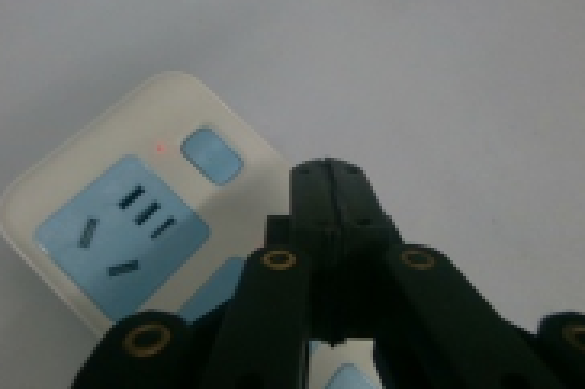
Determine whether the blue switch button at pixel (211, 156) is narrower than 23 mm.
Yes.
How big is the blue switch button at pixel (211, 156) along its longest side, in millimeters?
18 mm.
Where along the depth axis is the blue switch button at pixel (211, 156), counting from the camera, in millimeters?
122 mm.
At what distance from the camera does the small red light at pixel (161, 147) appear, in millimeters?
120 mm.
